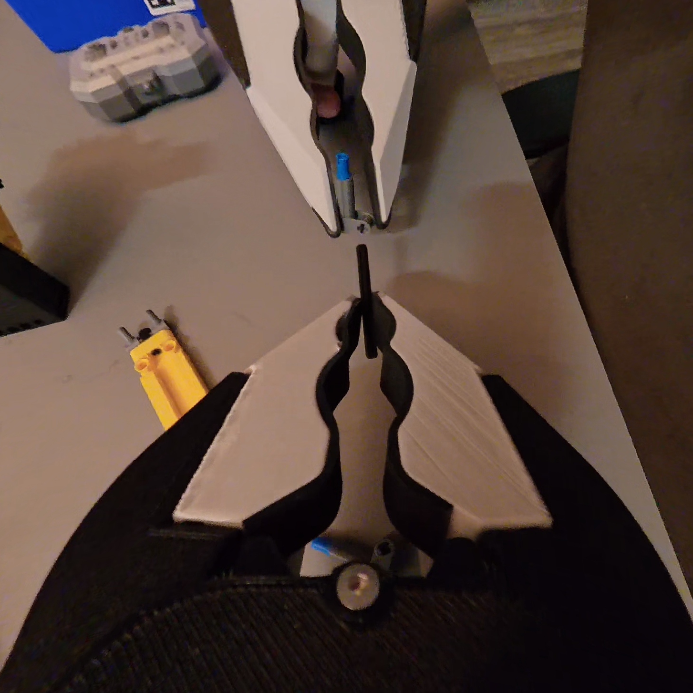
Relative to the camera, the grey table at (x=204, y=207) sits at a depth of 10 inches.
Point (x=25, y=172) lies at a distance from the thin black axle at (x=363, y=281) of about 12 inches.
The image puts the connector at (x=346, y=192) at a depth of 6 inches.
From where the picture was taken, the grey box at (x=145, y=73) is about 11 inches away.
The depth of the thin black axle at (x=363, y=281) is 6 inches.
The estimated depth of point (x=465, y=231) from the camera is 8 inches.
Measured from the camera, point (x=64, y=158) is 12 inches away.
The estimated distance from the grey table at (x=204, y=207) to the grey box at (x=145, y=73) is 5 inches.
